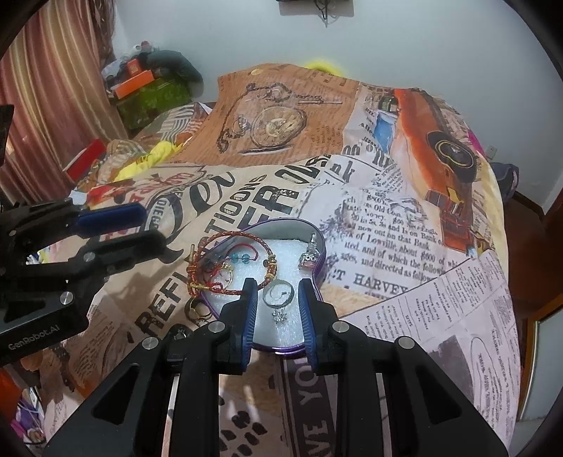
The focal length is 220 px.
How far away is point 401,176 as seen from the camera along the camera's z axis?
0.296m

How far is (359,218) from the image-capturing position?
0.654 ft

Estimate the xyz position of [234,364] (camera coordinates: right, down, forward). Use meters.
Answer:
(-0.014, 0.046, 0.065)

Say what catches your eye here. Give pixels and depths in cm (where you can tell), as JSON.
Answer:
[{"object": "small star charm", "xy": [279, 316], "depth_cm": 13.6}, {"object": "blue-bead thread", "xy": [241, 259]}, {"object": "gold ring", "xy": [191, 307]}, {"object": "silver spiral ring", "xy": [279, 293]}, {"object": "purple heart-shaped box", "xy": [318, 246], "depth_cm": 15.6}, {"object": "red-gold braided bracelet", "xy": [225, 291]}]

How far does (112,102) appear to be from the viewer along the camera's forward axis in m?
1.084

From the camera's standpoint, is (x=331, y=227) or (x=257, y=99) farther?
(x=257, y=99)

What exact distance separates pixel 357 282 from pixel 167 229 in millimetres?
219

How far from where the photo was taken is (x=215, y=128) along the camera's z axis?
19.72 inches

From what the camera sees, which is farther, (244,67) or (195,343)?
(244,67)

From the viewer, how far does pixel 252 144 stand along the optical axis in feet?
1.460

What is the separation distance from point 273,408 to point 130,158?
0.938m

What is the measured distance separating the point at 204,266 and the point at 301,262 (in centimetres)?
7.0

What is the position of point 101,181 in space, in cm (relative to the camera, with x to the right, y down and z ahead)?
(-67.7, -19.8, 63.8)

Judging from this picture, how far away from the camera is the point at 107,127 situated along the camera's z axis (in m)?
1.199

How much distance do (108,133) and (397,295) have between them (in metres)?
1.977

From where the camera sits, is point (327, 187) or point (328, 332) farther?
point (327, 187)

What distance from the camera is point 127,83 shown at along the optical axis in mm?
913

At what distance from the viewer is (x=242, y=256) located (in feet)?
0.556
